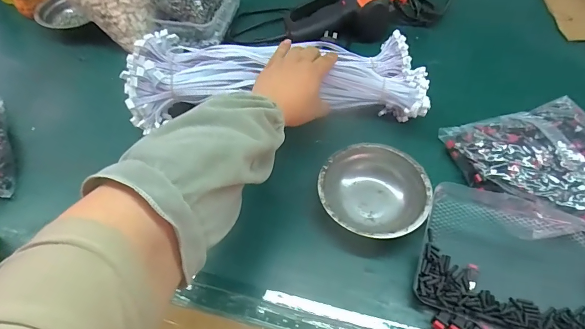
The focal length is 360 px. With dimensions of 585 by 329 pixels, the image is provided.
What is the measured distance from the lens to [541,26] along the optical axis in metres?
0.649

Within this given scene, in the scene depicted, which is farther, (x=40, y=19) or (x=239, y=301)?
(x=40, y=19)

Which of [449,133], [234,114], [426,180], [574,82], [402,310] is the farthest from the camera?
[574,82]

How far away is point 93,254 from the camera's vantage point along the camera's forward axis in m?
0.206

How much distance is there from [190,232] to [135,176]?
0.054 meters

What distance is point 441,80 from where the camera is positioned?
1.920ft

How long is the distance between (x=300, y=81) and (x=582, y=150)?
34.6 cm

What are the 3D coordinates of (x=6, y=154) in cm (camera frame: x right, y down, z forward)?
(-37.8, -1.3, 48.0)

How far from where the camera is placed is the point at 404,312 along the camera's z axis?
1.239 feet

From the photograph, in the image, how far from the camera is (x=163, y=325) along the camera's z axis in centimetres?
36.6

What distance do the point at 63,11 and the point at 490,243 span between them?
2.562 feet

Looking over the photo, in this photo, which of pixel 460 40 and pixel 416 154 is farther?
pixel 460 40

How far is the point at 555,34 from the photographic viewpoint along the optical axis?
0.635m

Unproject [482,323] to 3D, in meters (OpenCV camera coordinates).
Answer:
(0.187, 0.157, 0.358)

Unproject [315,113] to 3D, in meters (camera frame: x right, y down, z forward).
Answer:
(0.029, -0.065, 0.465)

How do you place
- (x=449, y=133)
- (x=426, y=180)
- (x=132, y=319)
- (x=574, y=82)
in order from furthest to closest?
(x=574, y=82)
(x=449, y=133)
(x=426, y=180)
(x=132, y=319)

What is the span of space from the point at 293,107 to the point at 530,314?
0.330 meters

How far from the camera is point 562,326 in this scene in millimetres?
352

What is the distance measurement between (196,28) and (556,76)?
59.0 cm

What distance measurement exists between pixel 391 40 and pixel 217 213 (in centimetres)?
38.9

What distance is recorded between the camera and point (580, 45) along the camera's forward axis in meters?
0.617

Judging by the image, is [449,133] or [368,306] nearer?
[368,306]

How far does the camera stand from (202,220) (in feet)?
0.899
